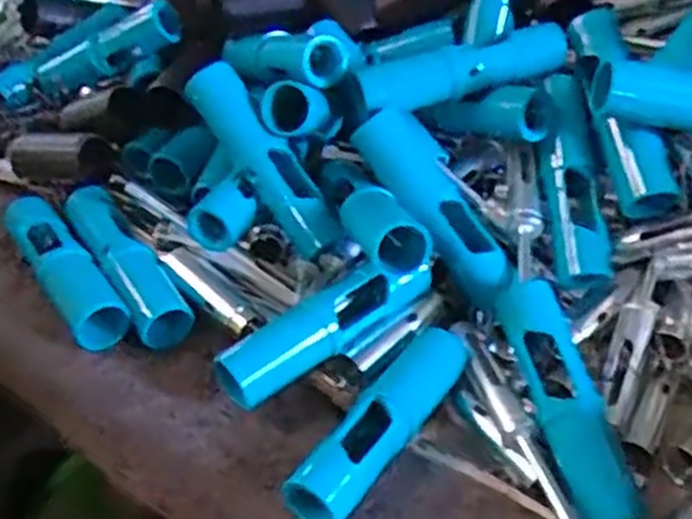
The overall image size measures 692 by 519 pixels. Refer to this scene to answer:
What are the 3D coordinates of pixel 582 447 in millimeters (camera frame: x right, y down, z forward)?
(108, 86, 392)

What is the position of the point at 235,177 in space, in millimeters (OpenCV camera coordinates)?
(-63, -47, 479)

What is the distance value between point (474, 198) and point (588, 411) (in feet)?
0.454

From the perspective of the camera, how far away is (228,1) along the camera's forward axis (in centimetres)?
54.1

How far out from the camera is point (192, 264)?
48.2 centimetres

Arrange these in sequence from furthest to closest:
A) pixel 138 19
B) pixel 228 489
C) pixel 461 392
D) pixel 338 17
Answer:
1. pixel 138 19
2. pixel 338 17
3. pixel 461 392
4. pixel 228 489

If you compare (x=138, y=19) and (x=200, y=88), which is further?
(x=138, y=19)

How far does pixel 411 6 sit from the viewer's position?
0.526 meters

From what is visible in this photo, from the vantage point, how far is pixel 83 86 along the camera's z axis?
599 mm

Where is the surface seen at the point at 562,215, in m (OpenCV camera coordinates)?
(0.117, -0.024, 0.462)

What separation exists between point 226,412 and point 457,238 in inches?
5.97

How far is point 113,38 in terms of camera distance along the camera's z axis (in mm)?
581

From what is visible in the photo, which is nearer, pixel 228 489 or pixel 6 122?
pixel 228 489

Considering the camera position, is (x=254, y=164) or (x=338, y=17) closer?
(x=254, y=164)

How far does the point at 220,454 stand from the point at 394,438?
81 millimetres

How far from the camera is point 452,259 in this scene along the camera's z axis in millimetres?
456

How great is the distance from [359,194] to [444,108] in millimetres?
81

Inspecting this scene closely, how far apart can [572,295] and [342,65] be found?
18.4 centimetres

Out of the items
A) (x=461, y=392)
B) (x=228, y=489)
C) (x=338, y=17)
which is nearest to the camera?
(x=228, y=489)

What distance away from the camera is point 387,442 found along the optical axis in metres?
0.388

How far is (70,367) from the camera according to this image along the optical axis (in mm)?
455

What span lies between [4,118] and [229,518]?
1.176 ft

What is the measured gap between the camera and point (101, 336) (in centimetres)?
44.3
